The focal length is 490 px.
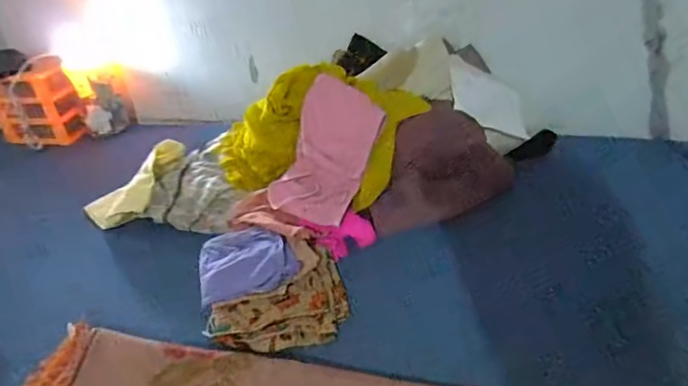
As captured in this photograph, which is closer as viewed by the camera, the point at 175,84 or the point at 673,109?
the point at 673,109

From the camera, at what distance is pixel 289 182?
71.5 centimetres

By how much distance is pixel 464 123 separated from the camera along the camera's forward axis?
0.737 m

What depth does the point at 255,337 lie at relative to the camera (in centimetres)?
59.0

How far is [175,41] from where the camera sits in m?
1.046

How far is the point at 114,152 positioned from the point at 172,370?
72.5 cm

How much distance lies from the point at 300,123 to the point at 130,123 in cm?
57.7

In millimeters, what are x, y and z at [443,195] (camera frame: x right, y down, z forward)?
(152, 4, 745)

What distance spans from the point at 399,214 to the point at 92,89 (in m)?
0.779

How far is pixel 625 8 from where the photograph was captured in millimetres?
858

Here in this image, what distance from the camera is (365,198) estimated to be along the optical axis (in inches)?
28.35

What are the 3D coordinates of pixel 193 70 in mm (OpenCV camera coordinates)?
(-332, -271, 1071)

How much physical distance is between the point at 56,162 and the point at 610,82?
1201mm

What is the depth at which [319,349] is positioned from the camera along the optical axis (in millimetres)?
590

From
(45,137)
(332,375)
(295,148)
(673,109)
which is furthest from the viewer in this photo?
(45,137)

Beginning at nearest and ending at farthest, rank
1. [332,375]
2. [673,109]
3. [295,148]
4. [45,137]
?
[332,375]
[295,148]
[673,109]
[45,137]

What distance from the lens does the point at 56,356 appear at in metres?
0.609

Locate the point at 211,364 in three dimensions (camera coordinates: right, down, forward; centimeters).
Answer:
(-15.6, 20.2, 57.2)

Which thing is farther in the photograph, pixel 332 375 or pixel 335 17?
pixel 335 17

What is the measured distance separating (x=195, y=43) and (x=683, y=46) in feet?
2.985

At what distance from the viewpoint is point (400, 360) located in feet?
1.923

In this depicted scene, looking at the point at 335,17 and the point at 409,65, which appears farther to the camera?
the point at 335,17

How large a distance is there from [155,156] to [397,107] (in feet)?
1.380
